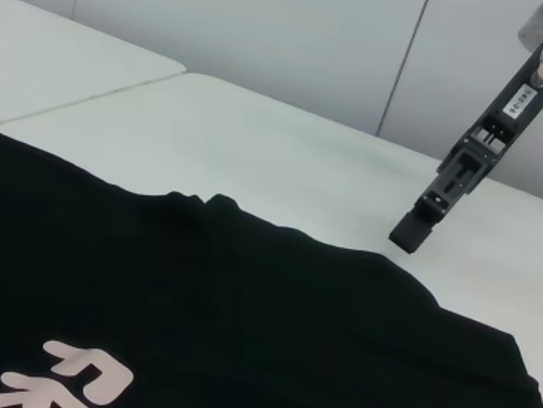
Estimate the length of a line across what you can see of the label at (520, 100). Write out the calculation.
True size ≈ 1.9 cm
Endpoints: (508, 115), (531, 88)
Apparent size = √((531 − 508)² + (115 − 88)²) = 35 px
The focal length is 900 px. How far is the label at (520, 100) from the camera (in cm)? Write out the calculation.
Distance = focal length × true size / apparent size = 900 × 1.9 / 35 = 48.9 cm
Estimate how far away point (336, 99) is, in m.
0.856
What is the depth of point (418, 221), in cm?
55.9
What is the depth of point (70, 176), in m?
0.562
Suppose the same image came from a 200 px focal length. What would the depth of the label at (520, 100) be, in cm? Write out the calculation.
Distance = focal length × true size / apparent size = 200 × 1.9 / 35 = 10.9 cm
